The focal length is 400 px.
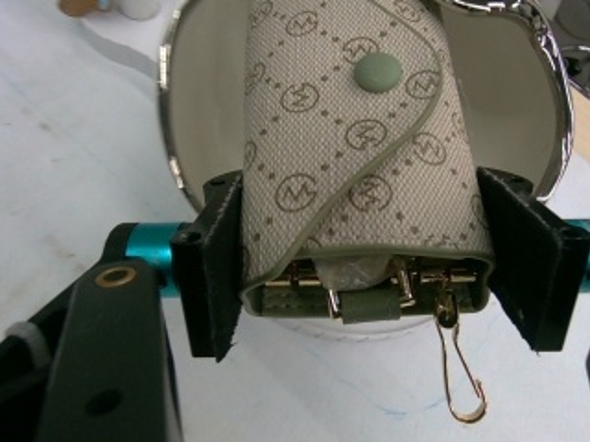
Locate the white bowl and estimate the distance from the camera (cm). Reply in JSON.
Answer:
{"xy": [531, 118], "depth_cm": 11.3}

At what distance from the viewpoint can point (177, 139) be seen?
0.408 ft

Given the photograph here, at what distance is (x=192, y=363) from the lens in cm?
17.2

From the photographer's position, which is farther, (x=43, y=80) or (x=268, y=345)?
(x=43, y=80)

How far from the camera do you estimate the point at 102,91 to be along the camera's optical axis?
21.0 cm

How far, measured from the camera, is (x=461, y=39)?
10.5 centimetres

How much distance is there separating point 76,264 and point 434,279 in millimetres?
154

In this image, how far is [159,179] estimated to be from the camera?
198mm

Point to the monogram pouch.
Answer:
[354,157]

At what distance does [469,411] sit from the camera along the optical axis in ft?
0.59

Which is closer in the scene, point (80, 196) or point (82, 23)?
point (80, 196)

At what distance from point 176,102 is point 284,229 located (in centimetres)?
6.2

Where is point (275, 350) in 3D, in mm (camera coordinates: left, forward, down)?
(8, 178, 57)

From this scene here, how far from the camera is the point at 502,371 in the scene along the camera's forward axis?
0.19 meters

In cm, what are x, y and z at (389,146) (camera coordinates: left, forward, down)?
(-2.1, 8.9, -1.7)

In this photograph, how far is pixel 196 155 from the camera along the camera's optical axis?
0.13 m

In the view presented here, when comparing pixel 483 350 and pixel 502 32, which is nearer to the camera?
pixel 502 32

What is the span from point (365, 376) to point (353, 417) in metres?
0.02

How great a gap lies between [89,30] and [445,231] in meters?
0.21
